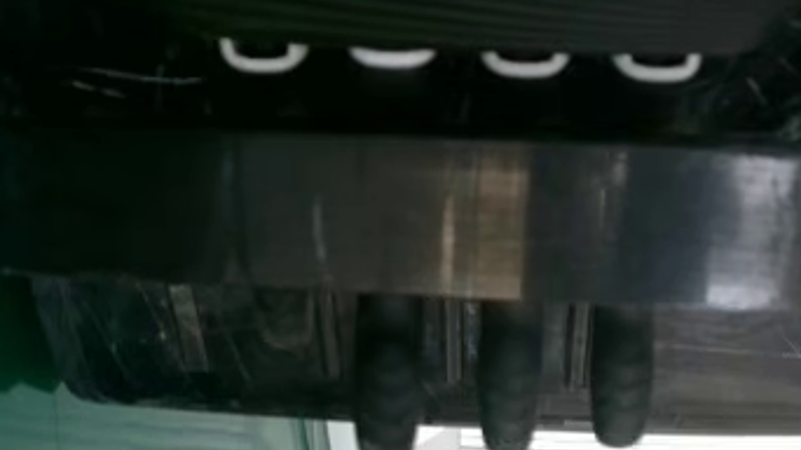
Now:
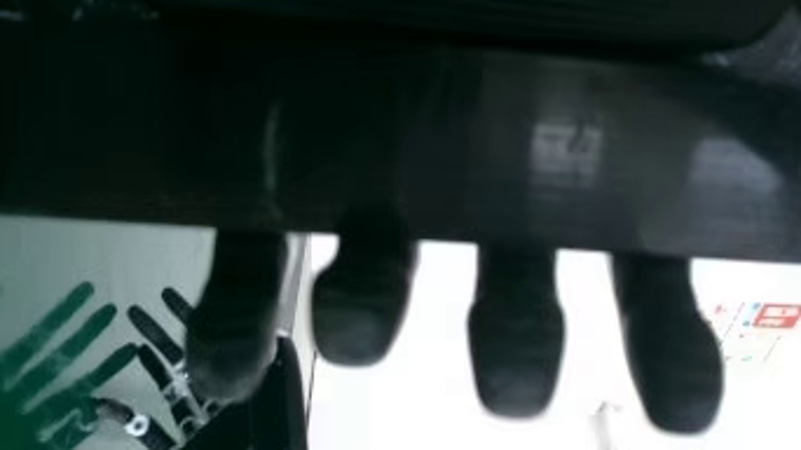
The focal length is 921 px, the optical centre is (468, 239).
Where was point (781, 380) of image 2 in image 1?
out of view
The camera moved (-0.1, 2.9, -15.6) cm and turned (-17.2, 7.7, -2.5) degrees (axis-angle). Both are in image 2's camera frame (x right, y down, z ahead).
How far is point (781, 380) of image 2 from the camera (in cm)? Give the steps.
Match in image 1: out of view, so can't triangulate
Depth ≈ 137.3 cm
